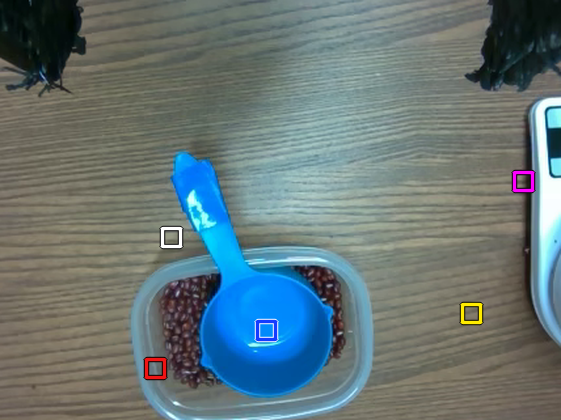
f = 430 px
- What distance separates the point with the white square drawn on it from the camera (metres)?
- 0.346 meters
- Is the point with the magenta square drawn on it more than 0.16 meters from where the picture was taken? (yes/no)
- yes
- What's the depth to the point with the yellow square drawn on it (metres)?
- 0.365 meters
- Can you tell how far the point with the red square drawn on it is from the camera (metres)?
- 0.292 meters
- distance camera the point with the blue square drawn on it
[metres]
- 0.326 meters
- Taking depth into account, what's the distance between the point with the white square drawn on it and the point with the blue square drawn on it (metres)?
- 0.108 meters
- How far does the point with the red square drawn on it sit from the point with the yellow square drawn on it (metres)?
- 0.262 meters
